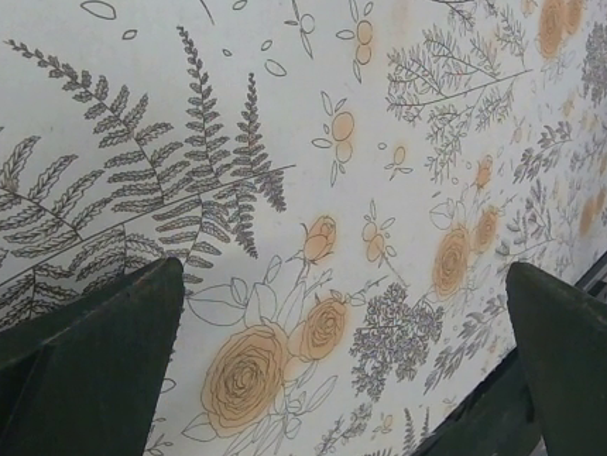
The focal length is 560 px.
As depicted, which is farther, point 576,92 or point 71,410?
point 576,92

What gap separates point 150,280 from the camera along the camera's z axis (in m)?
0.131

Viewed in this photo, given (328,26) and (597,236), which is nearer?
(328,26)

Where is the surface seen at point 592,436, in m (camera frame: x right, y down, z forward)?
(0.051, 0.037, 0.094)

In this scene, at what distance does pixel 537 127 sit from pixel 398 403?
0.200 m

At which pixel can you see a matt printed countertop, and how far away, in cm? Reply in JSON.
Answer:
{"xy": [332, 3], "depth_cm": 19.1}

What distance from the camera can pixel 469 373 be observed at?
14.06 inches

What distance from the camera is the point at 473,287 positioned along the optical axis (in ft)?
1.089

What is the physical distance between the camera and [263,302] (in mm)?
199

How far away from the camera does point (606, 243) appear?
0.568 meters

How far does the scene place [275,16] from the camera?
174 mm

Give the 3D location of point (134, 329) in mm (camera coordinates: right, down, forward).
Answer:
(-36, 22, 123)

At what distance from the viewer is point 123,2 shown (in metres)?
0.138

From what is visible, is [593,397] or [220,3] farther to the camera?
[220,3]

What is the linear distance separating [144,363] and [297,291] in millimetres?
90

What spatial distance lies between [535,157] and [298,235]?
0.756ft

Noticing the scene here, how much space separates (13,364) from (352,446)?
21.3 centimetres

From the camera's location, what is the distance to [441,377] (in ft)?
1.067
